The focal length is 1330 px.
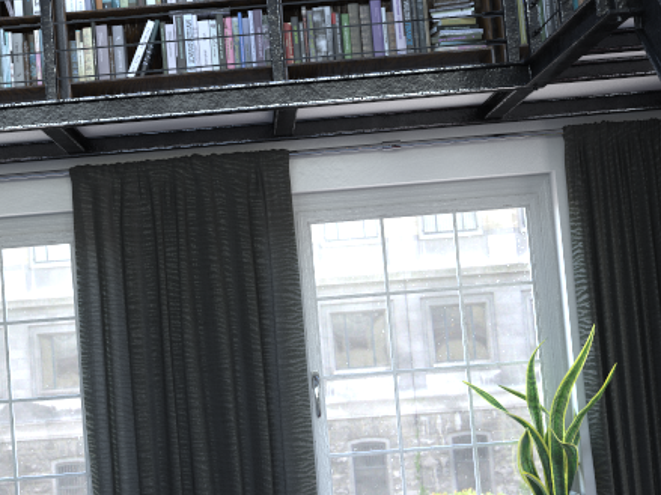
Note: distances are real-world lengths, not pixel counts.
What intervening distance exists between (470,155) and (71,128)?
1717 mm

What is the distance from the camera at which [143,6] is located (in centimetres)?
548

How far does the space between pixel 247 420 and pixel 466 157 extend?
1.46m

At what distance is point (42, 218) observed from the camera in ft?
19.1

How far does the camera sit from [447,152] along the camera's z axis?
19.0 feet

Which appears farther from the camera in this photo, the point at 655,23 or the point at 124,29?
the point at 124,29

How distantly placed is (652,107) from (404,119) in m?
1.04

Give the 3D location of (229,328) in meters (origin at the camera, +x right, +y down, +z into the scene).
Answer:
(-0.43, 0.34, 5.61)

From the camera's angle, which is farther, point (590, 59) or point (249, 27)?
point (249, 27)

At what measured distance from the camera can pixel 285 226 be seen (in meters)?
5.66

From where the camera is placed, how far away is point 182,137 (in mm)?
5695

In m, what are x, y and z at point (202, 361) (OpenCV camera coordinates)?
(-0.54, 0.48, 5.62)

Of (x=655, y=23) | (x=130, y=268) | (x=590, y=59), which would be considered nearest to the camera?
(x=655, y=23)

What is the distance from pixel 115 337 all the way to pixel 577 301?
1.95 metres

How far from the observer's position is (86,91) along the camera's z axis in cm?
563

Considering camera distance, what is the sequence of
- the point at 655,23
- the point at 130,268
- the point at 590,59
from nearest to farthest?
the point at 655,23
the point at 590,59
the point at 130,268

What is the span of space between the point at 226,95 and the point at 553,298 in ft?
6.20

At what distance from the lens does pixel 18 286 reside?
5.82m

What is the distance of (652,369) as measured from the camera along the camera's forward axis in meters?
5.72

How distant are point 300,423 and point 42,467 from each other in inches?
46.0

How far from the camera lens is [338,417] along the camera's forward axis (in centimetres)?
586

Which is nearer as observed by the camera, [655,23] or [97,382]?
[655,23]

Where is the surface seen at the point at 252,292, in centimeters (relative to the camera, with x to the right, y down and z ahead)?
(-33, 19, 559)
